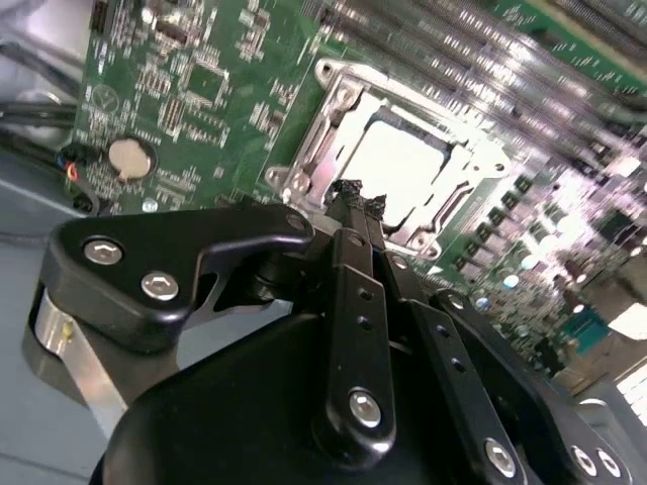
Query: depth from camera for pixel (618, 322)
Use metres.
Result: About 0.202 m.
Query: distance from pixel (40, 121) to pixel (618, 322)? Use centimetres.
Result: Around 30.9 cm.
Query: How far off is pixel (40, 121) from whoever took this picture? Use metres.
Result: About 0.198 m from the camera.
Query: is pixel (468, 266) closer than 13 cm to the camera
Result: no
